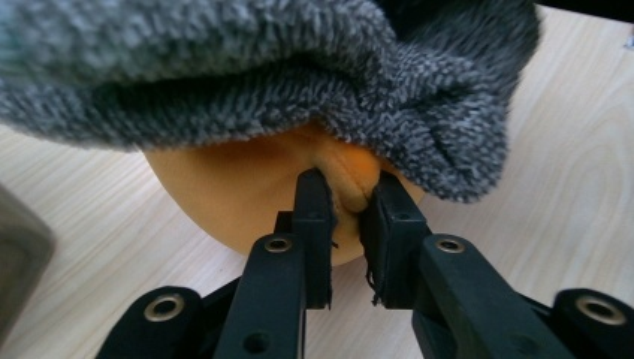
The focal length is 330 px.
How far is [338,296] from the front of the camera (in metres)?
0.164

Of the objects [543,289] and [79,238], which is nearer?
[543,289]

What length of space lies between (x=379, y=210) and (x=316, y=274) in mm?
23

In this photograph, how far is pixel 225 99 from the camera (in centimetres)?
7.9

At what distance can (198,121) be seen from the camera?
3.14 inches

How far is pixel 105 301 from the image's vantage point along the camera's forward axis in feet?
0.561

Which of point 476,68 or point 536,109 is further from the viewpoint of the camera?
point 536,109

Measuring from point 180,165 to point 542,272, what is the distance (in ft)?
0.588

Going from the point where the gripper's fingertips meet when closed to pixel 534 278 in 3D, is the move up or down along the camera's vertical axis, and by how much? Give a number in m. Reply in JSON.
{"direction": "down", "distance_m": 0.042}

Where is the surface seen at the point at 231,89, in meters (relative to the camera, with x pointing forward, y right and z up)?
(0.079, -0.021, 0.022)

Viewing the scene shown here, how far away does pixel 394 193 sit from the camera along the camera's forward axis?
0.088 metres

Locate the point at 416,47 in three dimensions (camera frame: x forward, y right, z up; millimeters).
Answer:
(89, 27, 36)

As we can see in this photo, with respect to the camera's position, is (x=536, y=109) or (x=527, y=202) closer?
(x=527, y=202)

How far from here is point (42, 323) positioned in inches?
6.54

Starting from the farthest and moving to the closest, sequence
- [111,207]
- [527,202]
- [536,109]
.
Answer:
[536,109], [111,207], [527,202]

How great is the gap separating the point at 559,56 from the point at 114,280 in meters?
0.362

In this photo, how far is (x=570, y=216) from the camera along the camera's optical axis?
0.591ft

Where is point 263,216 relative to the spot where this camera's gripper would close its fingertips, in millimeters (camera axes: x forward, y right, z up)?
(1, -28, -5)

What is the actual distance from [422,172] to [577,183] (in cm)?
16.1

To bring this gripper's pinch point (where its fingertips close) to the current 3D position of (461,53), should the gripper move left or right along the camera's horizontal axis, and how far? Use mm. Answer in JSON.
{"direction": "right", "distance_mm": 30}

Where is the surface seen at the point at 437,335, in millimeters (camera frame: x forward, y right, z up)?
(69, 26, -33)

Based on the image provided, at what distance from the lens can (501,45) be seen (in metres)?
0.090

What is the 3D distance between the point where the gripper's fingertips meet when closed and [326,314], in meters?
0.075

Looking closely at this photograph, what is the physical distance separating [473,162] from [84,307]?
198mm

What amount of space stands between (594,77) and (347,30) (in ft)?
0.906

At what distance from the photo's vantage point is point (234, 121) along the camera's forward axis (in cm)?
8.1

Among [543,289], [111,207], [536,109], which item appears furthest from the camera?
[536,109]
